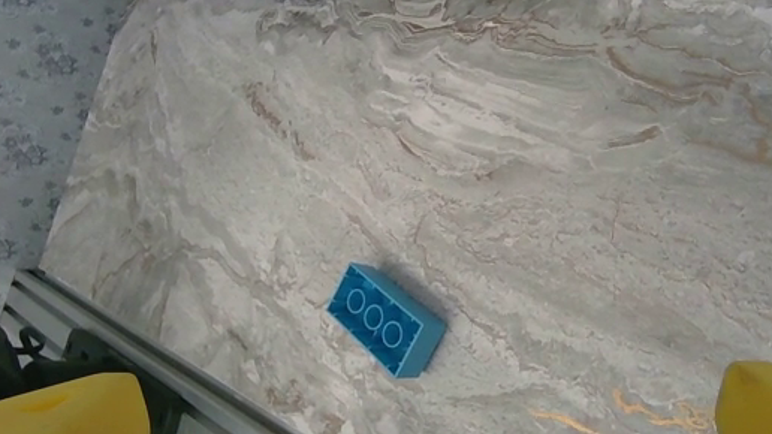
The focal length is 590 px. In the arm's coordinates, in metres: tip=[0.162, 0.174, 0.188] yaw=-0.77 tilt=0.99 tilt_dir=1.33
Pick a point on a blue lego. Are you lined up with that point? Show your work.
Blue lego: pixel (401, 334)
Where the gripper would land if lowered straight down: (712, 391)
Gap right in the picture ~ -0.136 m
Gap up in the picture ~ 0.030 m
Picture right, in the arm's axes = (cos(yaw), sin(yaw)) = (cos(-0.77), sin(-0.77)) = (0.718, -0.696)
Picture up, in the arm's axes = (-sin(yaw), cos(yaw)) = (0.696, 0.718)
Move = gap right * picture right + gap up * picture up = -0.136 * (0.718, -0.696) + 0.030 * (0.696, 0.718) = (-0.077, 0.116) m
New position = tip + move = (0.162, 0.174) + (-0.077, 0.116) = (0.085, 0.290) m
Distance to move = sqrt((-0.077)**2 + 0.116**2) = 0.139 m
Lined up (within 0.02 m)? 0.139 >= 0.02, so no
